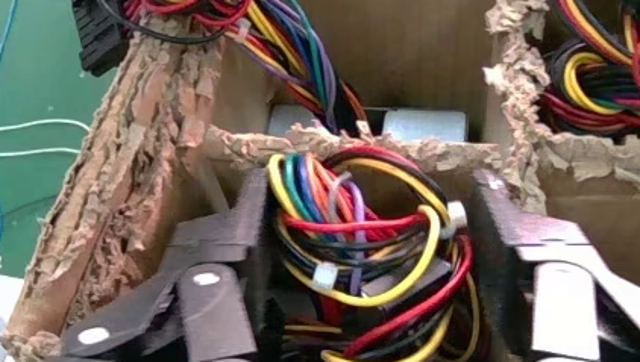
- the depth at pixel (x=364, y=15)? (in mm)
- 256 millimeters.
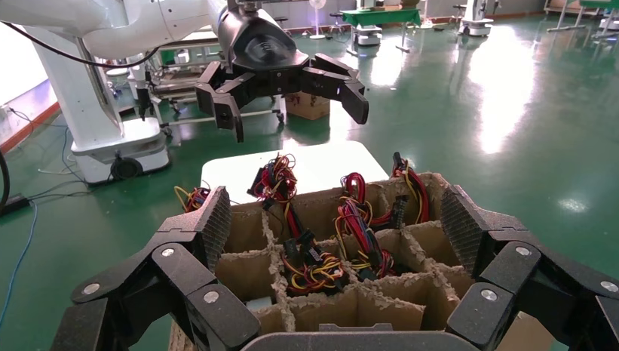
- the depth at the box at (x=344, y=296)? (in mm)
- 369 millimeters.
